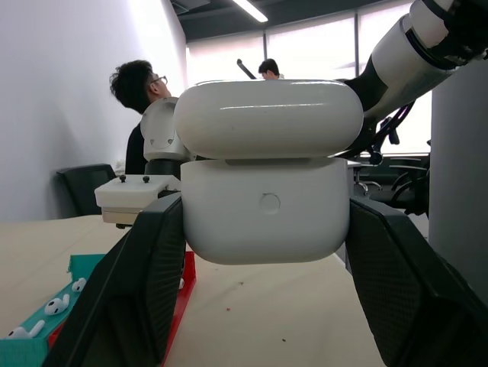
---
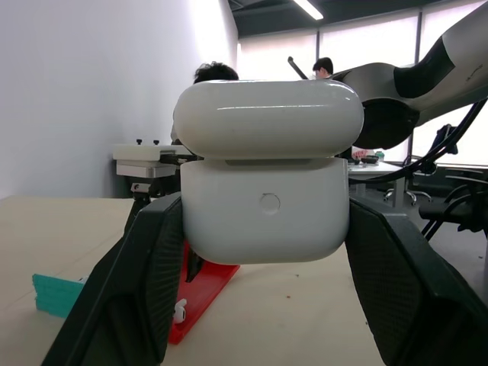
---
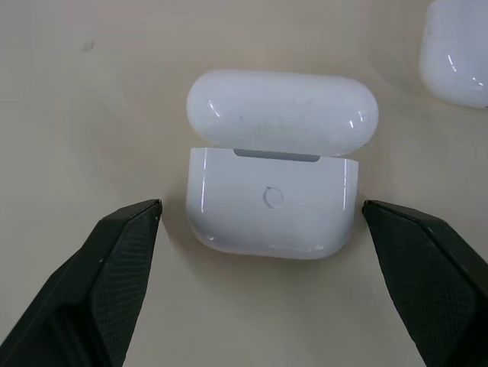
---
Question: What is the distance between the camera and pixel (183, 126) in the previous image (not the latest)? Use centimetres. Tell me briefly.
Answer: 7.9 cm, roughly.

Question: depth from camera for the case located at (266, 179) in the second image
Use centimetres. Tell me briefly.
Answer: The camera is 8.5 cm from the case located at (266, 179) in the second image.

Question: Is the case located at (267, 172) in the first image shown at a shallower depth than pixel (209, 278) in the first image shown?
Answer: Yes

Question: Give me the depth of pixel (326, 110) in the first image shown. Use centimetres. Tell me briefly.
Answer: It's roughly 7.7 cm from the lens.

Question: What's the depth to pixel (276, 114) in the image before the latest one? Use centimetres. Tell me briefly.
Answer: Close to 7.6 cm.

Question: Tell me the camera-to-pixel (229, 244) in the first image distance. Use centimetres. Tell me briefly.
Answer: Around 8.6 cm.

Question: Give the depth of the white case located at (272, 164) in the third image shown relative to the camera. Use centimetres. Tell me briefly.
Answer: It's about 8.8 cm away.

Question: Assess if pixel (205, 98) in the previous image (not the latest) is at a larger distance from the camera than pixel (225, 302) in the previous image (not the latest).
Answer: No

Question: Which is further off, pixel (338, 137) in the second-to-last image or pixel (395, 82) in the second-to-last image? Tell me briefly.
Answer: Pixel (395, 82) in the second-to-last image sits farther back.

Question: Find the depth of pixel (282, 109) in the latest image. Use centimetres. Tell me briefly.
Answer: 7.8 cm, roughly.

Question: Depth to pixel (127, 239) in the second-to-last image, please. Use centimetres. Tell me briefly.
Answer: It's roughly 6.8 cm from the lens.

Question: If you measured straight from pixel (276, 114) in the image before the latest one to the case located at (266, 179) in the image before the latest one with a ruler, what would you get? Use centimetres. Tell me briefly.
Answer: Roughly 1.9 cm in a straight line.

